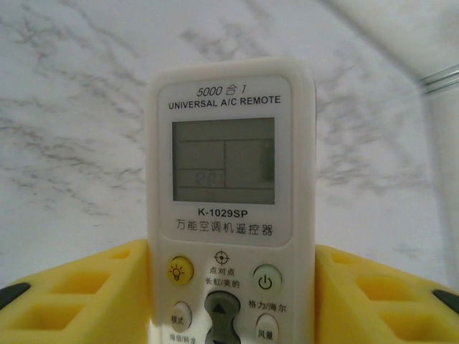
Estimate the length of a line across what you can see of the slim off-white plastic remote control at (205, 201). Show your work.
Physical span ≈ 4.8 cm
Endpoints: (147, 201), (314, 201)
Apparent span = 314 - 147 = 167 px
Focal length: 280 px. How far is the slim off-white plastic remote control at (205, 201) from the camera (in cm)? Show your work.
Depth = focal length · physical span / apparent span = 280 · 4.8 / 167 = 8.0 cm
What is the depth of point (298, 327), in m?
0.07
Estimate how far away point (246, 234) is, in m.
0.08
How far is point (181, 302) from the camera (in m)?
0.08
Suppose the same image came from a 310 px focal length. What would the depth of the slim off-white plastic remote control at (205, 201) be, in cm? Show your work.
Depth = focal length · physical span / apparent span = 310 · 4.8 / 167 = 8.9 cm
